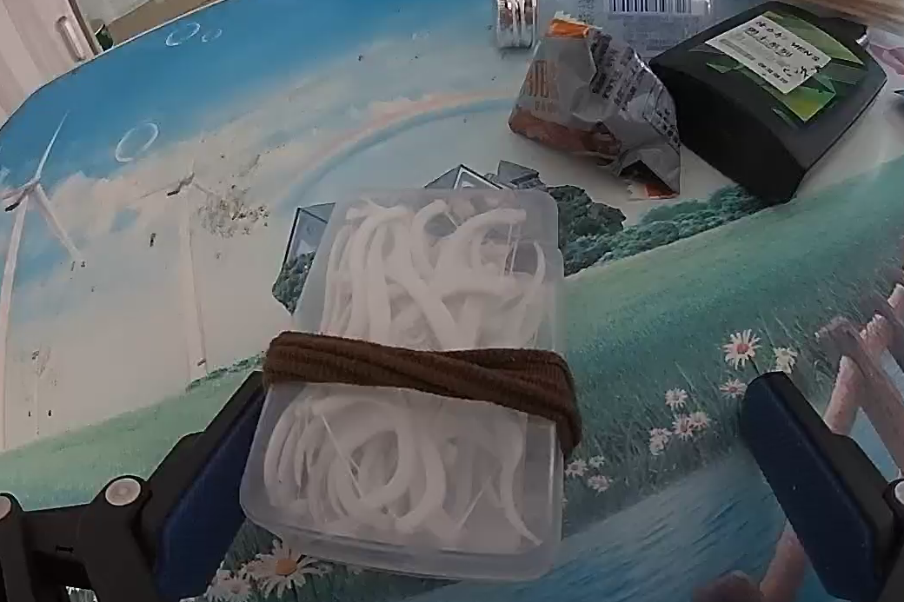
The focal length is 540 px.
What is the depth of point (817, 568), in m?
0.065
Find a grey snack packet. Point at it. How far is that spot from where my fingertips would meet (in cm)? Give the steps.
Where the fingertips would meet: pixel (514, 363), depth ≈ 13.1 cm
Grey snack packet: pixel (591, 98), depth ≈ 13.0 cm
Forward = object depth - fingertip depth = 13.0 - 13.1 = -0.1 cm
Right of the fingertips ≈ 1.9 cm
Down from the fingertips ≈ -6.6 cm
Total distance = sqrt(forward^2 + right^2 + down^2) = sqrt((-0.1)^2 + 1.9^2 + (-6.6)^2) = 6.9 cm
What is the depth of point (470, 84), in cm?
18.1
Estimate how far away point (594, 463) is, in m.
0.104
